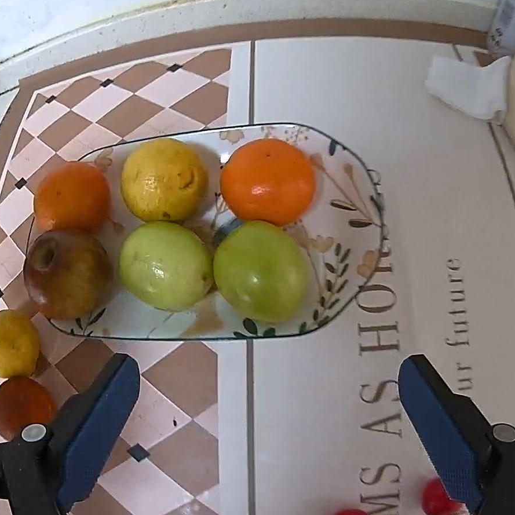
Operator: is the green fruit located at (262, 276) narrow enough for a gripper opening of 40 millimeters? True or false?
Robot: false
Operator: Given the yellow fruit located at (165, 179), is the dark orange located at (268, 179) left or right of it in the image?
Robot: right
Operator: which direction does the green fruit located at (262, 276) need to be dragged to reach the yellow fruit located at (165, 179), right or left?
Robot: left
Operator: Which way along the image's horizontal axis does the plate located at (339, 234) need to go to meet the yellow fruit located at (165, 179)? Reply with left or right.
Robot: left
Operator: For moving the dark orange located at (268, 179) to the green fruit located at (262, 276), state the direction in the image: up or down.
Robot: down
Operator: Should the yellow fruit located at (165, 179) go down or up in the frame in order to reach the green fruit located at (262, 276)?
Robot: down
